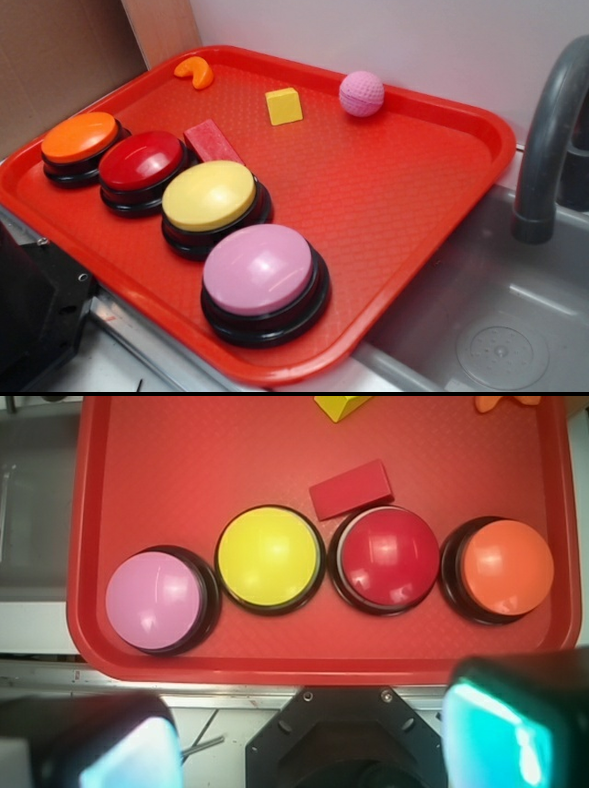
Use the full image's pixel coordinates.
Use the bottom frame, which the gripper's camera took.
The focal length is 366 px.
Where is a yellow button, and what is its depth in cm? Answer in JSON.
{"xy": [269, 557], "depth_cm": 26.3}
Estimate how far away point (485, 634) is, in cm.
29.9
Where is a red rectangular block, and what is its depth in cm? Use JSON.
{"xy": [350, 489], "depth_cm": 29.1}
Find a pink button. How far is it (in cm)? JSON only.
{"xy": [155, 600], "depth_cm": 26.0}
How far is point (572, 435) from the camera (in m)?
0.333
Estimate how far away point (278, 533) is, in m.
0.264
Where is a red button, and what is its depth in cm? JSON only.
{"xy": [388, 557], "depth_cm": 26.9}
